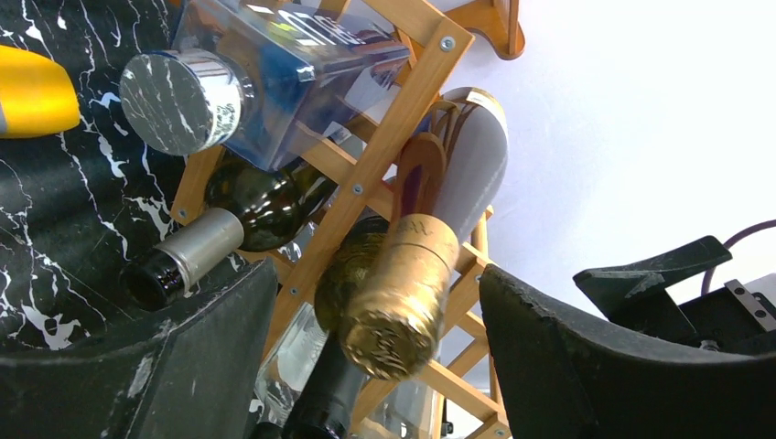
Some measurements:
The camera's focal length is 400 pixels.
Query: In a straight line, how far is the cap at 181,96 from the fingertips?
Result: 8.7 centimetres.
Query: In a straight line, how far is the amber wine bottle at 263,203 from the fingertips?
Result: 13.2 centimetres.
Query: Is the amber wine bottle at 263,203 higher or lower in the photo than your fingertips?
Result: Higher.
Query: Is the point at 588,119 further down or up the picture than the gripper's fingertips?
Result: Up.
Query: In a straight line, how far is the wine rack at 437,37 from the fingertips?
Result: 13.9 centimetres.
